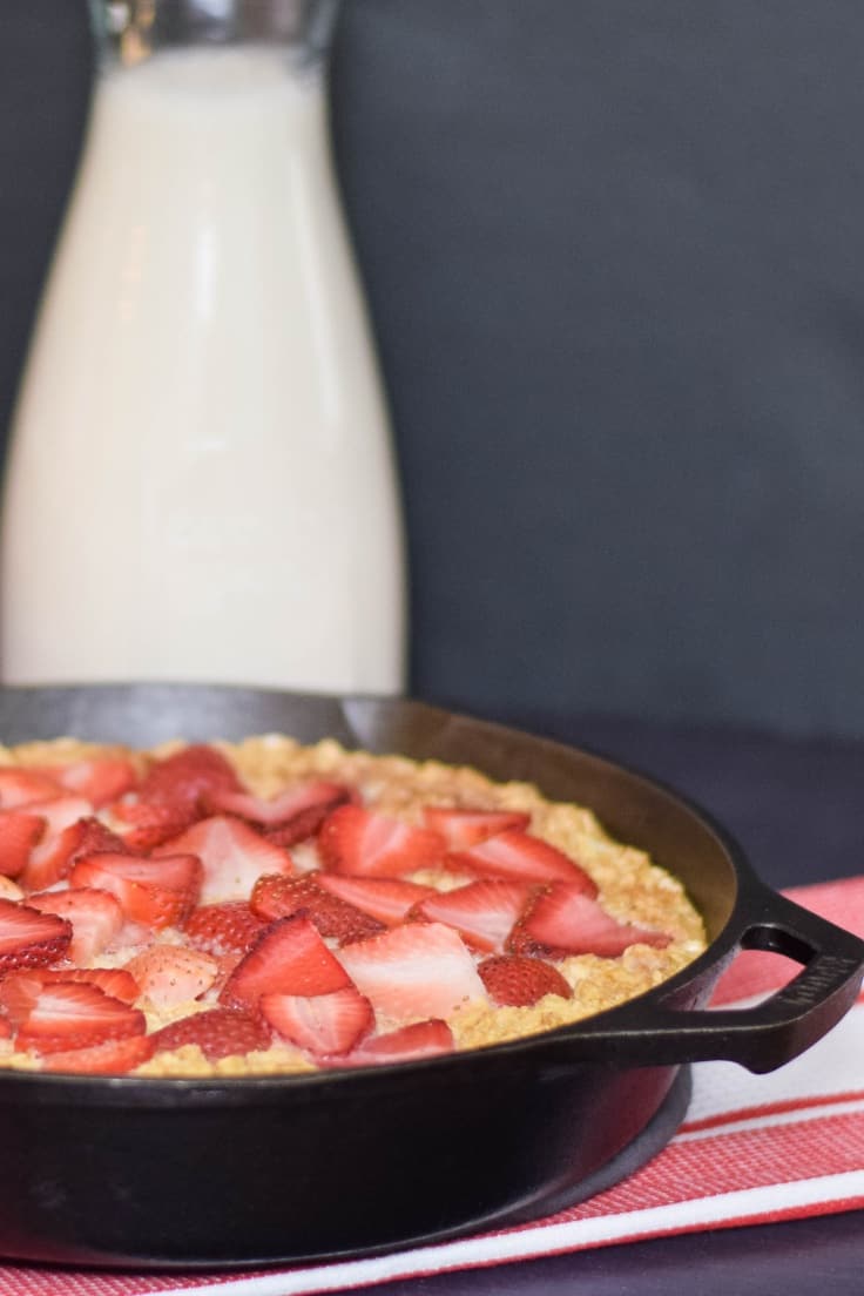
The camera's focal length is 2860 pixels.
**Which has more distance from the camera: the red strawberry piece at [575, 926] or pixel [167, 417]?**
Pixel [167, 417]

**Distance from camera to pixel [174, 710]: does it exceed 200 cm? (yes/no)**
No

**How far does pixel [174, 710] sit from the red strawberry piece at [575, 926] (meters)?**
0.194 m

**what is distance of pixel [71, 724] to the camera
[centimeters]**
86.4 cm

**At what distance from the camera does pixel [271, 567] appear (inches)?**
37.1 in

